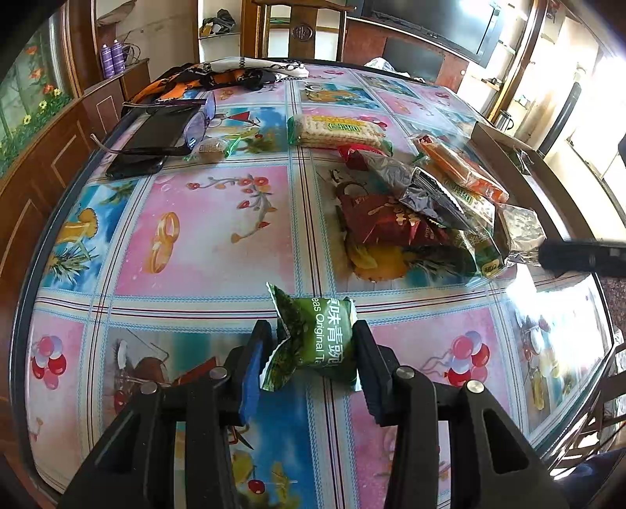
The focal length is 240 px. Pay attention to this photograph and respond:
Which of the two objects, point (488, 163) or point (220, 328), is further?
point (488, 163)

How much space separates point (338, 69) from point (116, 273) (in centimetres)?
61.3

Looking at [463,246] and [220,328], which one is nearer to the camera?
[220,328]

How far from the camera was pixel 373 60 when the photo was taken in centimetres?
112.1

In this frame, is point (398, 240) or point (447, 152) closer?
point (398, 240)

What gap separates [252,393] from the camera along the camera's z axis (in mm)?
74

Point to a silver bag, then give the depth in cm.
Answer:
(419, 192), 13.6 cm

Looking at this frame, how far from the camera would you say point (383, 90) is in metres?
0.389

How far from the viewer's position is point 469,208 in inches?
7.15

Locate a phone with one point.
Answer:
[153,137]

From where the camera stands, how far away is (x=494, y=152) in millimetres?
279

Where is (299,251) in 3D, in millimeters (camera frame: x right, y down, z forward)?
(-8, -9, 160)

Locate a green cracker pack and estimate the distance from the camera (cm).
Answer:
[337, 131], 21.4 cm

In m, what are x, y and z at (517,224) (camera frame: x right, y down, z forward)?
(0.213, -0.041, 0.180)

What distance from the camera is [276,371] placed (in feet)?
0.320

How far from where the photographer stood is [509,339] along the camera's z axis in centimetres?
14.1

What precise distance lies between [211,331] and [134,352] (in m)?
0.055

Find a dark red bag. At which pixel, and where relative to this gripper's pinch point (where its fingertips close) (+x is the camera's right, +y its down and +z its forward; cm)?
[391,223], offset (5.1, -6.0, 1.6)

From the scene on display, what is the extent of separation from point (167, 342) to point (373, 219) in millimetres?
148

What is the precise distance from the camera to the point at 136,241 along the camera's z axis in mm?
148

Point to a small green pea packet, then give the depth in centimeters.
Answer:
(317, 341), 9.9 centimeters

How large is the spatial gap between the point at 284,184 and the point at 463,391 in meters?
0.186
